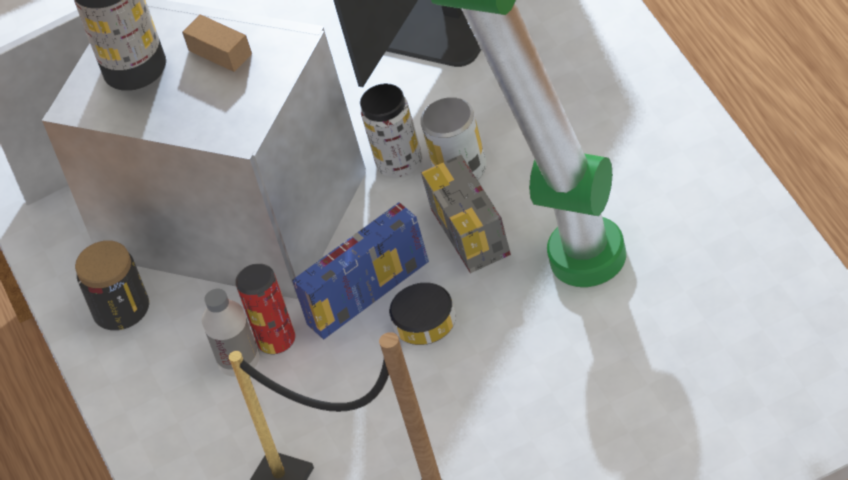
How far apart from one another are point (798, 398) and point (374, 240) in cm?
60.1

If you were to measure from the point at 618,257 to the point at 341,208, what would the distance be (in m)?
0.412

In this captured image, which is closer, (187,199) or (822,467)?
(822,467)

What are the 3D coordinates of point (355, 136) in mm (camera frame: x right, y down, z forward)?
(-94, -143, 4183)

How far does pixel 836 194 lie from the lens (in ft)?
16.605

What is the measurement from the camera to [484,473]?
3.852 metres

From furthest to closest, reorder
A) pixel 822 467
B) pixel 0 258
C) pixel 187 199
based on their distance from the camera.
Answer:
pixel 0 258 → pixel 187 199 → pixel 822 467

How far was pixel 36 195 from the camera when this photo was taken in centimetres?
430.1

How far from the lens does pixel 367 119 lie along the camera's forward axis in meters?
4.137

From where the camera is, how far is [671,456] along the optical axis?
3816 millimetres

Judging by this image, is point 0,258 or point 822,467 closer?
point 822,467

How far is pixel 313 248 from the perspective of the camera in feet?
13.491

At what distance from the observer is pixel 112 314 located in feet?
13.421

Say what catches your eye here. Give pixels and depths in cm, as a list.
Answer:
- jar (111, 285): 405.3 cm
- bottle (228, 331): 396.4 cm

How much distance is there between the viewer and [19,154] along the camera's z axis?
4.236m

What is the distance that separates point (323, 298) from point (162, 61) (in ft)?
1.246

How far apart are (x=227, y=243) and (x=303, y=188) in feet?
0.415

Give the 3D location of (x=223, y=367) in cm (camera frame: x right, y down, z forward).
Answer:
(-26.6, 16.9, 402.6)
